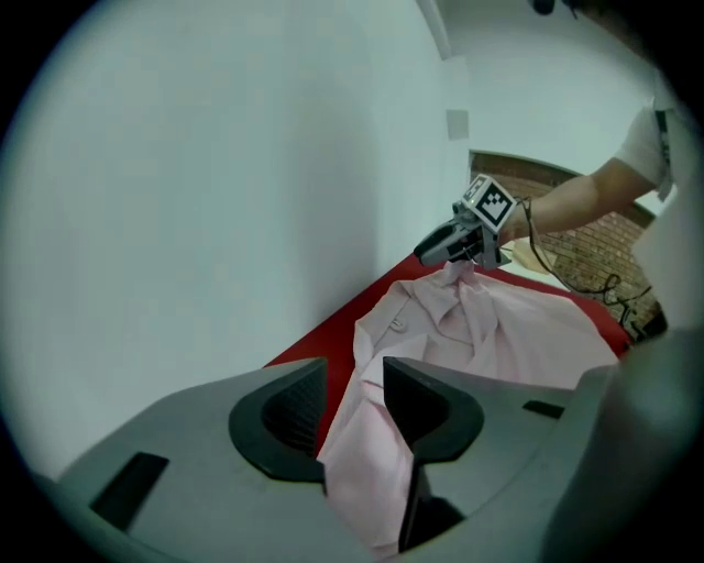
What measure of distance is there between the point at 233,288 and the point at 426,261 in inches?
11.39

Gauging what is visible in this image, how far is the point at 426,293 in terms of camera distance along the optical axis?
310 millimetres

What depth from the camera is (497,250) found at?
24.9 cm

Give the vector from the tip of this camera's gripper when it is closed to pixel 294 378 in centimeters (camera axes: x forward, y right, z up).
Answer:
(-4.5, -3.6, 0.8)

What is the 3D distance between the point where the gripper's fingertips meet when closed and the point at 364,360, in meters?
0.072

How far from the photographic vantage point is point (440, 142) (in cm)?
71.5

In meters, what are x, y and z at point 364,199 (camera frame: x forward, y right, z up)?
(0.279, 0.014, 0.139)

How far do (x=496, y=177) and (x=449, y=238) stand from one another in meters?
1.366

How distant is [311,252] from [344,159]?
145 mm

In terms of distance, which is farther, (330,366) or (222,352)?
(330,366)

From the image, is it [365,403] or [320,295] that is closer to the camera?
[365,403]

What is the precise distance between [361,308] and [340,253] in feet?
0.348

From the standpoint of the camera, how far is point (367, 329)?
0.735ft

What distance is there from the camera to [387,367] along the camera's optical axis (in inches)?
3.53

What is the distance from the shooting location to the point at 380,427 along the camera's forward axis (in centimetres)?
11.1

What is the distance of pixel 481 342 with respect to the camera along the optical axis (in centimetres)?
20.0

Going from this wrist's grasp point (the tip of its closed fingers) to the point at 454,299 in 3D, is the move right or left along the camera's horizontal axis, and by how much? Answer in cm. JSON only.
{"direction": "right", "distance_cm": 17.7}

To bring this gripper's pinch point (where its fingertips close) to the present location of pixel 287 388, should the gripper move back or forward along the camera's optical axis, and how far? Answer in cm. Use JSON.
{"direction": "back", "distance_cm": 5.2}

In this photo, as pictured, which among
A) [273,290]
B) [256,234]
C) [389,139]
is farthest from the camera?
[389,139]

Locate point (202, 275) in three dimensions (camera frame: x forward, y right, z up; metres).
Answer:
(0.110, -0.128, 0.002)

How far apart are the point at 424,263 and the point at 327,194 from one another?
20.2 centimetres

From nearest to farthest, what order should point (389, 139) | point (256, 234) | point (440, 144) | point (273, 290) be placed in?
point (256, 234)
point (273, 290)
point (389, 139)
point (440, 144)

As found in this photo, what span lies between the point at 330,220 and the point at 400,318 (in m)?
0.184

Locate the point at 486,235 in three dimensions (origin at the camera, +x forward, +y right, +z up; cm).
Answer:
(23.2, 21.6, 6.9)

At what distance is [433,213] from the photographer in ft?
2.662

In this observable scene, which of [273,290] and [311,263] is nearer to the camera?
[273,290]

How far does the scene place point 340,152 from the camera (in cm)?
20.1
